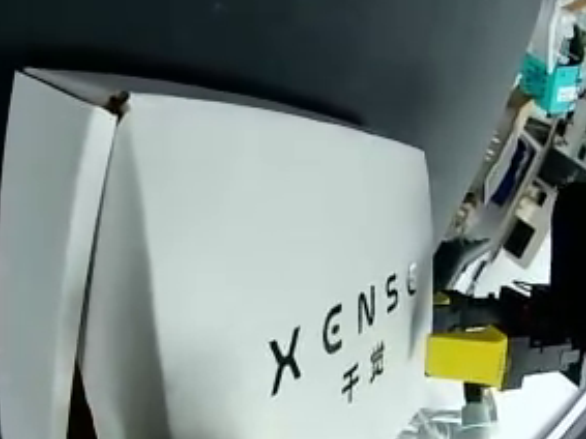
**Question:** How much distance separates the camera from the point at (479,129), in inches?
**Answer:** Depth: 20.8 in.

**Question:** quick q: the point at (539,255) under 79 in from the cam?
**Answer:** no

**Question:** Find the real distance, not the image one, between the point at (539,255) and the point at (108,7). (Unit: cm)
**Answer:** approx 483.0 cm

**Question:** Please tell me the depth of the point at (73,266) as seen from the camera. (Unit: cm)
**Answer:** Maybe 8.7 cm.

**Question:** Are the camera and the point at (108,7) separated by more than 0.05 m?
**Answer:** yes

